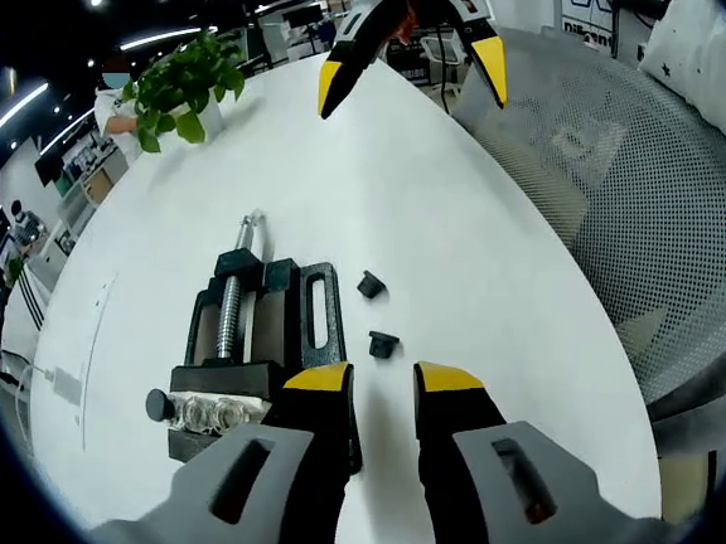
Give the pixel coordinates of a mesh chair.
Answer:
[622,209]

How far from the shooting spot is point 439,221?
218mm

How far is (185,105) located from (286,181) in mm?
420

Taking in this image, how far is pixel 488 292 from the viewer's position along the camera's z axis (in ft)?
0.558

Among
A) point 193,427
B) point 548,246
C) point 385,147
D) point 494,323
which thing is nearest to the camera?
point 193,427

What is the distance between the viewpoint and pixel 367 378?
0.509ft

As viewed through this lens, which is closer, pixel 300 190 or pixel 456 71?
pixel 300 190

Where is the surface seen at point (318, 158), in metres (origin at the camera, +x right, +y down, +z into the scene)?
(-0.062, -0.152, 0.331)

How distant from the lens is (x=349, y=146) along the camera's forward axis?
33.2cm

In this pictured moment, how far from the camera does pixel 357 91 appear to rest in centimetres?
50.3

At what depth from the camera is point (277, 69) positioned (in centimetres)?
115.6

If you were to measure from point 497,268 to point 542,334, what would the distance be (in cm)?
6.0

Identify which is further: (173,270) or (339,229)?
(173,270)

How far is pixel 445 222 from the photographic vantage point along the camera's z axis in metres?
0.216

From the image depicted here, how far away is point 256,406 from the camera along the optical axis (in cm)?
11.1

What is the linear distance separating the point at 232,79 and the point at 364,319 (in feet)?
2.219

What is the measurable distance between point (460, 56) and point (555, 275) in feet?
7.388

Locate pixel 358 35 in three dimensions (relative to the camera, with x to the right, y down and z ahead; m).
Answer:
(-0.007, -0.180, 0.145)
